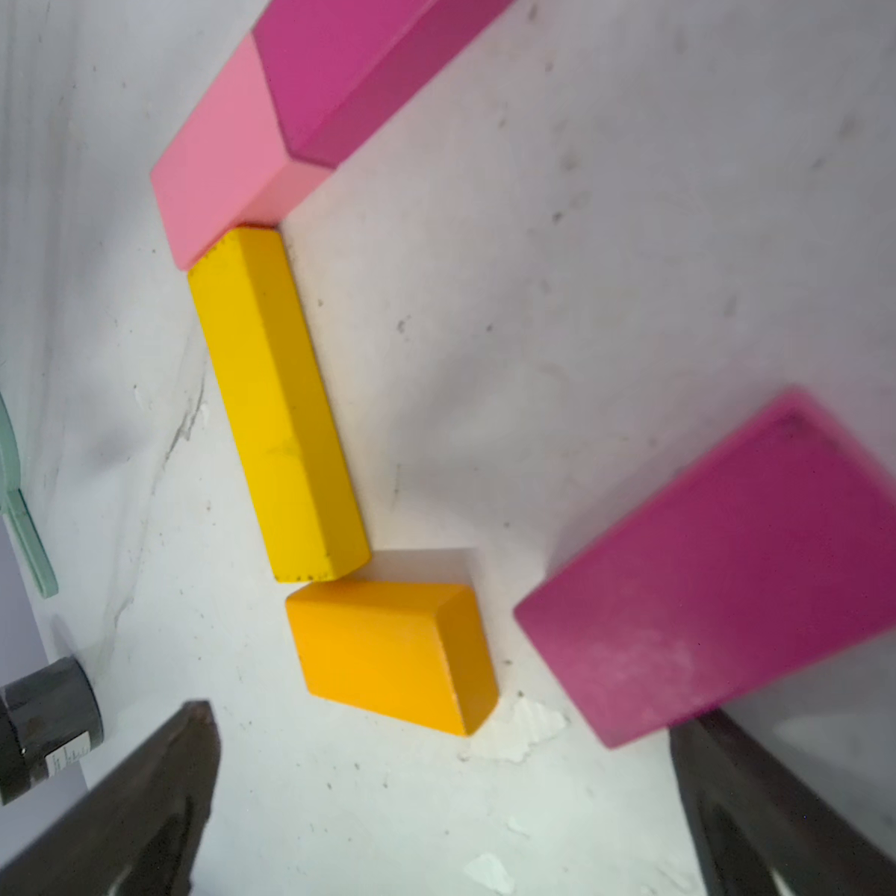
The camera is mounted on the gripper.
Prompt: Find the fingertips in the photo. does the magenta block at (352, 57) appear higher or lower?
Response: higher

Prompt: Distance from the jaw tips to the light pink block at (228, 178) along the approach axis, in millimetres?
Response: 76 millimetres

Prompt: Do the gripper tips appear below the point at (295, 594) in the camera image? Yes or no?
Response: yes

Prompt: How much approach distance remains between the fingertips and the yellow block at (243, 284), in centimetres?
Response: 7 centimetres

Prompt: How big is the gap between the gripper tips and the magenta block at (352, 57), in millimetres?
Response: 119 millimetres

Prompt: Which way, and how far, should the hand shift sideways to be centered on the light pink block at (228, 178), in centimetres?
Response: left by 5 centimetres

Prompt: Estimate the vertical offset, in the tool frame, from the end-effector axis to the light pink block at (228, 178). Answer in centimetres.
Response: up by 9 centimetres

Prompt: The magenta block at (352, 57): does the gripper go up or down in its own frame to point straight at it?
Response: up

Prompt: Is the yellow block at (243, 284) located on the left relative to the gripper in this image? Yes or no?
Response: yes

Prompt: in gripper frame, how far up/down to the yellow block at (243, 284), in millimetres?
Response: up by 63 millimetres

